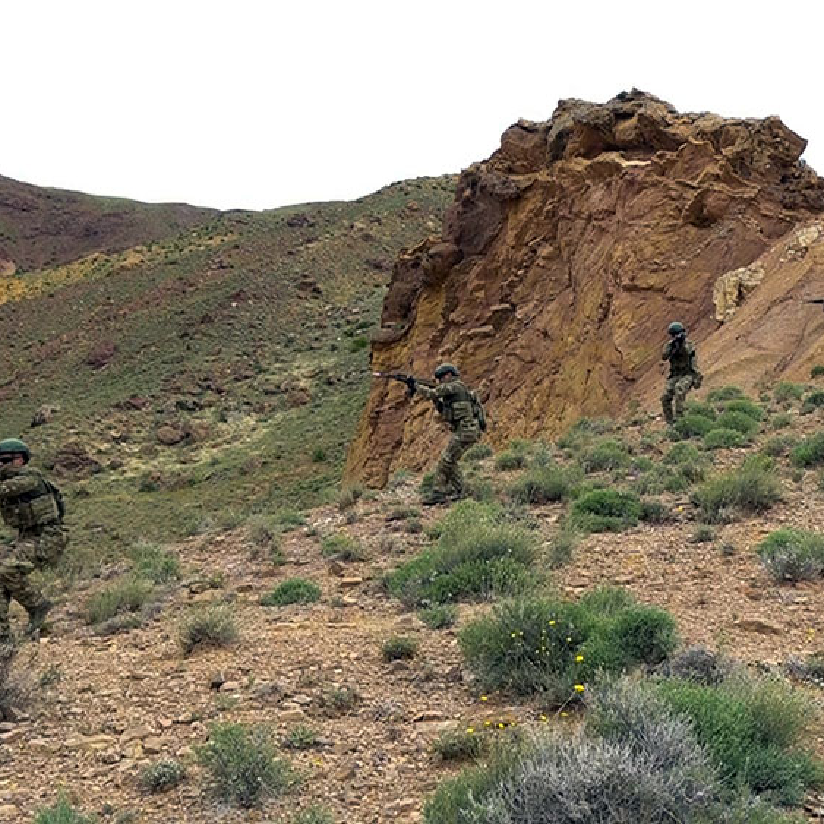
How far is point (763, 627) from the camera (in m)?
6.793
